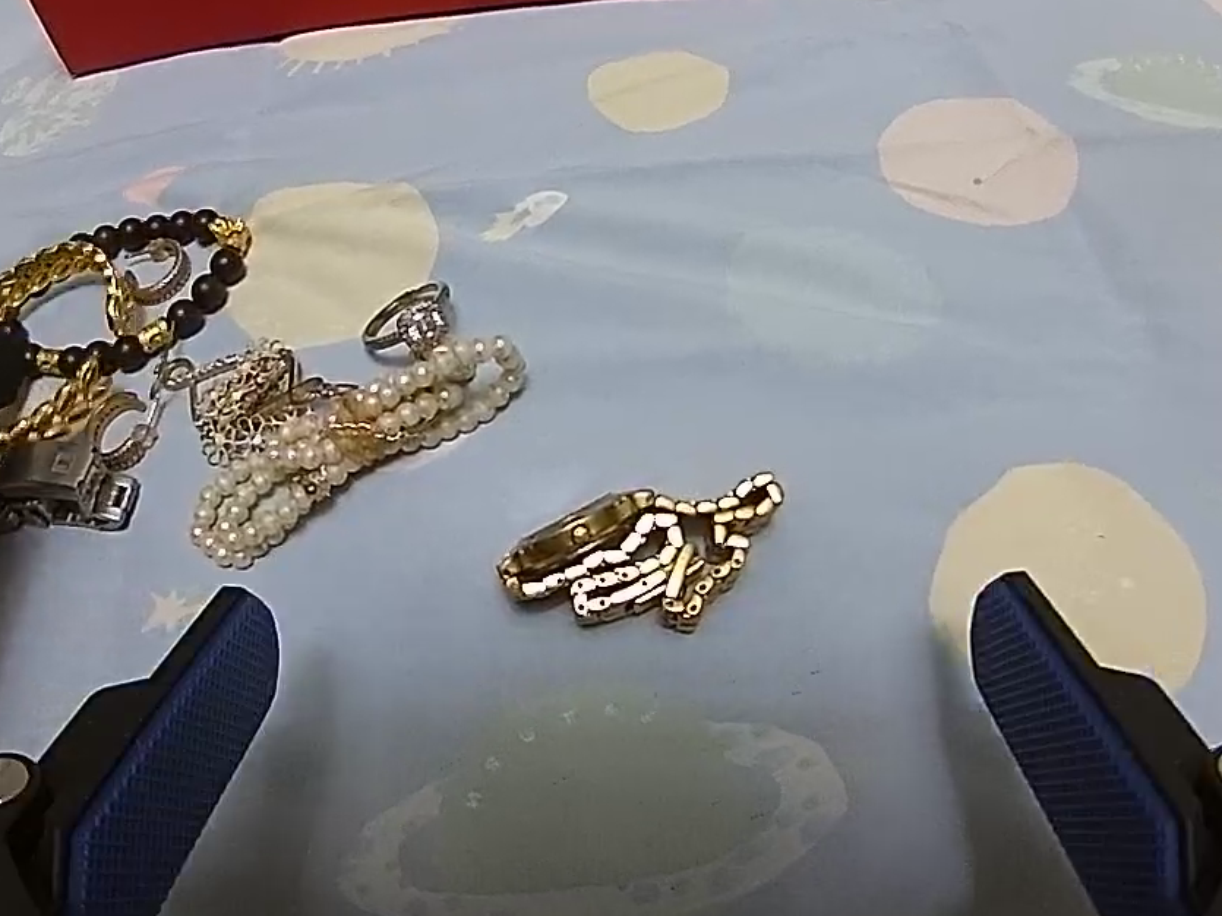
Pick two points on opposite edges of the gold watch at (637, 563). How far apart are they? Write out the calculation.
Actual size ≈ 3.8 cm
Edge pixels: (501, 582), (749, 549)
Size in the image = √((749 - 501)² + (582 - 549)²) = 250 px
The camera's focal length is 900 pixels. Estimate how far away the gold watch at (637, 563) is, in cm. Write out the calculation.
Depth = focal length · actual size / size in the image = 900 · 3.8 / 250 = 13.7 cm
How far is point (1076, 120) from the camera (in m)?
0.198
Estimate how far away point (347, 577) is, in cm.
14.6
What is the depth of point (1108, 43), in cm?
21.7
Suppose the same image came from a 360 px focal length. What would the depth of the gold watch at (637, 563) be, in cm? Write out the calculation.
Depth = focal length · actual size / size in the image = 360 · 3.8 / 250 = 5.5 cm
